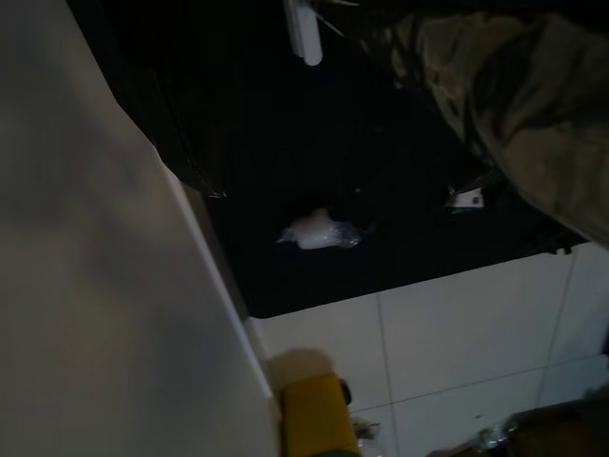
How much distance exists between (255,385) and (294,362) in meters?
0.191

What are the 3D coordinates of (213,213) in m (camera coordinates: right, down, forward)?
(-0.183, -0.035, 0.773)

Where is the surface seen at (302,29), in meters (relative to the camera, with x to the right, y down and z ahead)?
(-0.002, -0.282, 0.531)

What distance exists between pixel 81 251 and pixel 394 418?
4.007 ft

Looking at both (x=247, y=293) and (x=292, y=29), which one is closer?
(x=292, y=29)

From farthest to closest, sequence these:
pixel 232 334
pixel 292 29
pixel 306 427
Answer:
1. pixel 306 427
2. pixel 232 334
3. pixel 292 29

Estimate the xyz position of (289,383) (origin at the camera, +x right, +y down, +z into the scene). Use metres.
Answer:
(-0.041, 0.448, 1.110)

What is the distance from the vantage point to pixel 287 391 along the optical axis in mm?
1092

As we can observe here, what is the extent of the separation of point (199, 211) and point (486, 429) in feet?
4.434

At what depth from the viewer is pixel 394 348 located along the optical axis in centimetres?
108.2

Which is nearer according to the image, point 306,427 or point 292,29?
point 292,29

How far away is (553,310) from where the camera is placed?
1.073m

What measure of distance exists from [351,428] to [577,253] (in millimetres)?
738

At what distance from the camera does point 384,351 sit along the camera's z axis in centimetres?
108.2

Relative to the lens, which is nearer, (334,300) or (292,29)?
(292,29)

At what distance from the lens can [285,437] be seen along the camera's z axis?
1.029 meters

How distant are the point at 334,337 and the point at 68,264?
2.567ft

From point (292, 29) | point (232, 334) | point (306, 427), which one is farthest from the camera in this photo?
point (306, 427)

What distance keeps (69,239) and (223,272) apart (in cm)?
43.8

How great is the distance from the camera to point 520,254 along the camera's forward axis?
36.38 inches

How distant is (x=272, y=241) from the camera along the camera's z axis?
825mm

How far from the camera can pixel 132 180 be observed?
51.0cm

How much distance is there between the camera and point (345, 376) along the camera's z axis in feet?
3.692
